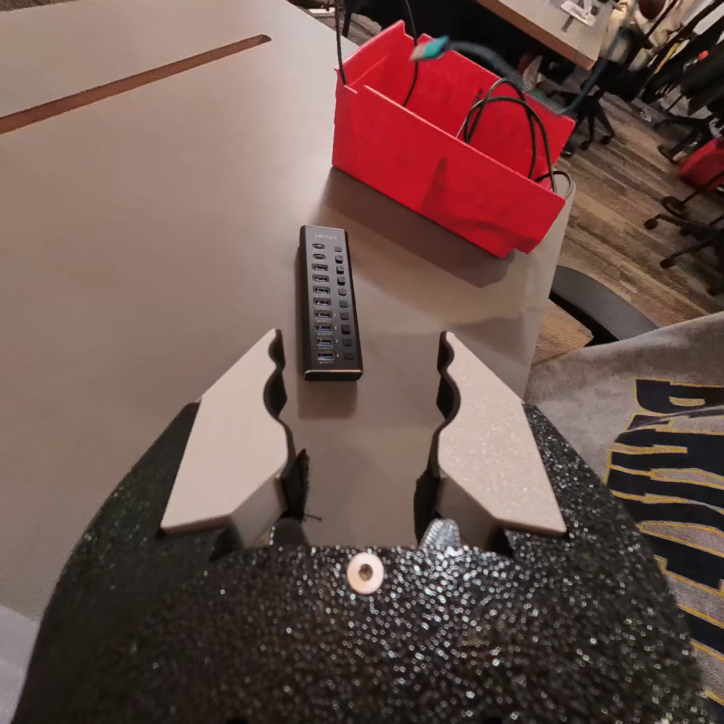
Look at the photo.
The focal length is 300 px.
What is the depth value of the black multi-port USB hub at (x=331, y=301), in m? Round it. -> about 0.28m
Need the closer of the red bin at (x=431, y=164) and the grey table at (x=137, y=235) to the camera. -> the grey table
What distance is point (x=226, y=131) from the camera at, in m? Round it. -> about 0.38m
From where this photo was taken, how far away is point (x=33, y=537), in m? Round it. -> about 0.18m
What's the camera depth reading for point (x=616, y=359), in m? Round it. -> about 0.34m
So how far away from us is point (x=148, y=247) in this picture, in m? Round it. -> about 0.28m
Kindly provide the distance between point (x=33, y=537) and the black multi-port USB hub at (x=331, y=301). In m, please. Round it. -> about 0.25m
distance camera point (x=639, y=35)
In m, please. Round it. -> about 1.93m
